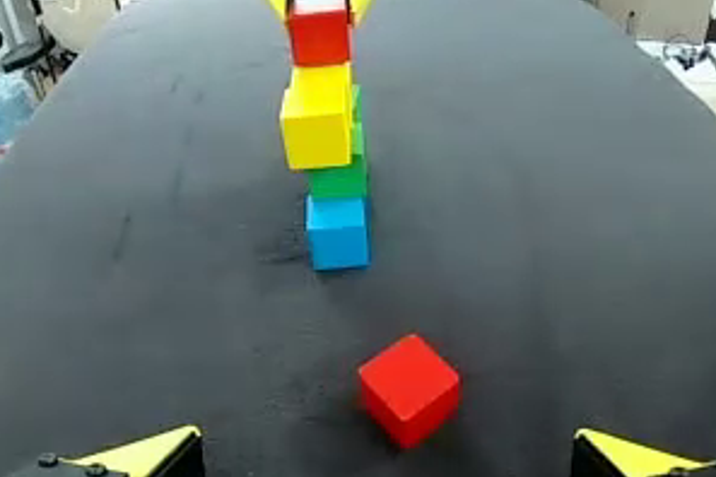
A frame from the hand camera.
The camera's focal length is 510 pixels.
Q: i wonder if the yellow cube seen at (x=317, y=107) is wider than 2 centimeters
a. No
b. Yes
A: b.
Q: Distance from the red cube seen at (x=317, y=22) to the green cube seen at (x=343, y=181)?
a. 8.5 centimeters
b. 15.9 centimeters
A: a.
Q: The yellow cube seen at (x=317, y=107) and the green cube seen at (x=343, y=181): which one is nearer to the camera?
a. the yellow cube
b. the green cube
A: a.
